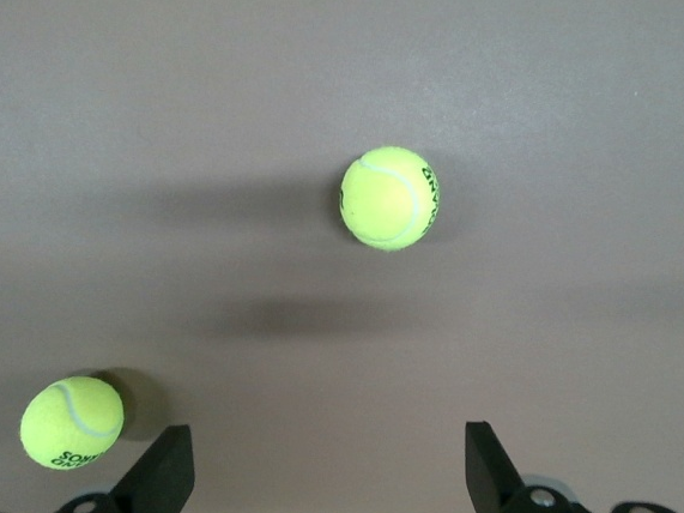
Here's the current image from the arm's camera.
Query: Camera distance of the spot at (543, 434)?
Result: 38 centimetres
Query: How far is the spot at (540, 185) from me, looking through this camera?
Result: 33 centimetres
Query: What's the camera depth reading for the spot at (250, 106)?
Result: 34 centimetres
